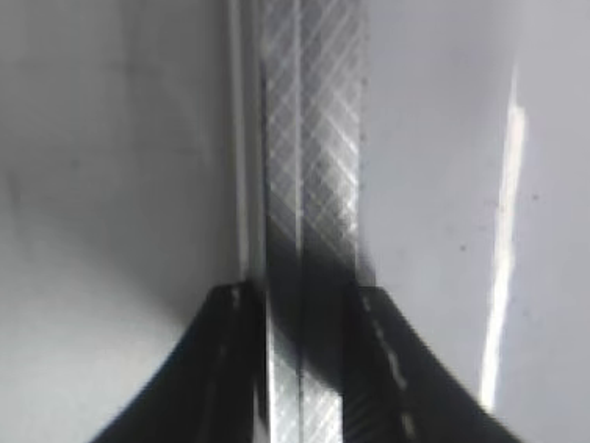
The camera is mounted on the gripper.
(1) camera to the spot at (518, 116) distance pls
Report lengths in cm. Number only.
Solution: 14.8
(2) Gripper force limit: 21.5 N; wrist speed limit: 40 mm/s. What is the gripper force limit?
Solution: The gripper force limit is 21.5 N.
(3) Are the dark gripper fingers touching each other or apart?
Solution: The dark gripper fingers are apart, with a gap between them.
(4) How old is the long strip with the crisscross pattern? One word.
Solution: Unknown
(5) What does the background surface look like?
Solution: It is a plain, pale grey surface with some small dark specks.
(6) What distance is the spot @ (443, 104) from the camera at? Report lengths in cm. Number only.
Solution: 14.2
